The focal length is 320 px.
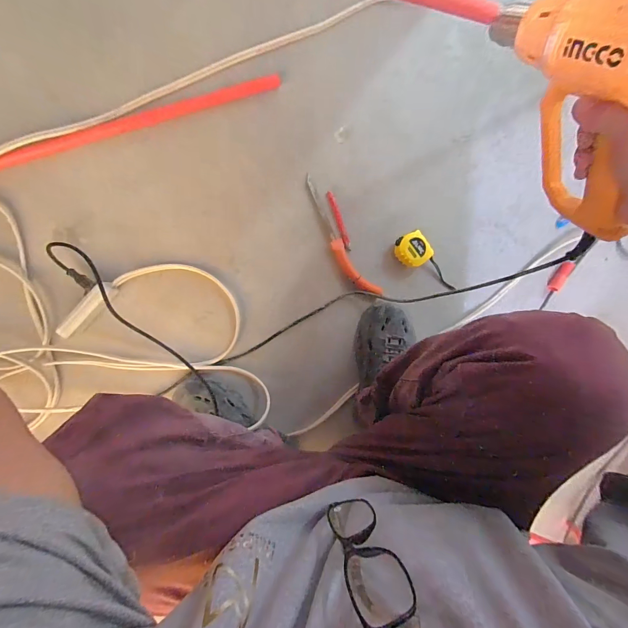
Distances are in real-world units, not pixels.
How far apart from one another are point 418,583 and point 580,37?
460mm

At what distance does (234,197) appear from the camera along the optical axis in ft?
2.004

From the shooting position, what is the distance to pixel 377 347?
0.625 metres

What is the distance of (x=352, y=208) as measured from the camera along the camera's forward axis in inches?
25.26

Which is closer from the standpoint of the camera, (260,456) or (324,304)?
(260,456)

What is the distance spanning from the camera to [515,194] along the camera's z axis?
27.28 inches

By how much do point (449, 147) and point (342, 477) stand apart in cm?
66.0

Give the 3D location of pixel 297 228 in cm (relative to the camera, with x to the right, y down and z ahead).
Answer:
(-3.2, -16.6, 62.4)

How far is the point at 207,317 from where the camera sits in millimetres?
614

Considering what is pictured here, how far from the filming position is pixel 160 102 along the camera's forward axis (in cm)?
55.5

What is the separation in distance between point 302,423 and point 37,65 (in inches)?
33.36

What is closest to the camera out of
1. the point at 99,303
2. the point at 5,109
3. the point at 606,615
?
the point at 606,615

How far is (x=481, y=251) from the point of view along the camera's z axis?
2.322 ft

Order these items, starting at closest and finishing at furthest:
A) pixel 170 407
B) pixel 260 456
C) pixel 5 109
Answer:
pixel 170 407 < pixel 260 456 < pixel 5 109

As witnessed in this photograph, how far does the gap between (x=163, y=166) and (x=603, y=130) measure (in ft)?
2.008

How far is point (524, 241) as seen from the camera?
701 mm

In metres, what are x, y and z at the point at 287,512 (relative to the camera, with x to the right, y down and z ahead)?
(-0.025, 0.188, 0.302)

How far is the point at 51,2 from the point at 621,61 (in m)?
0.813

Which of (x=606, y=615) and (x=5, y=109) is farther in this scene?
(x=5, y=109)

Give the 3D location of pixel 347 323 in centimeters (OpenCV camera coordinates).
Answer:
(6.9, 1.8, 65.3)

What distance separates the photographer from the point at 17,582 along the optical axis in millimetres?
164

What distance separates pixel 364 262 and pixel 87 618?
593 mm

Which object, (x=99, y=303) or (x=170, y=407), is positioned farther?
(x=99, y=303)
